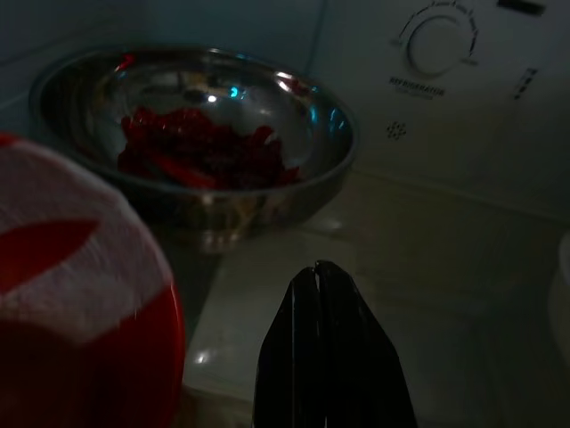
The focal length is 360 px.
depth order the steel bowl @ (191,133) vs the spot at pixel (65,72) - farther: the steel bowl @ (191,133)
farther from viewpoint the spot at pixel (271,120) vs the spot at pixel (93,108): the spot at pixel (271,120)
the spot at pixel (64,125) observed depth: 0.193 m
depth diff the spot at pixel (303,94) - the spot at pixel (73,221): 0.107 m
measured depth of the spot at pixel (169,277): 0.146 m
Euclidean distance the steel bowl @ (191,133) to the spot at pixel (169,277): 0.130 m
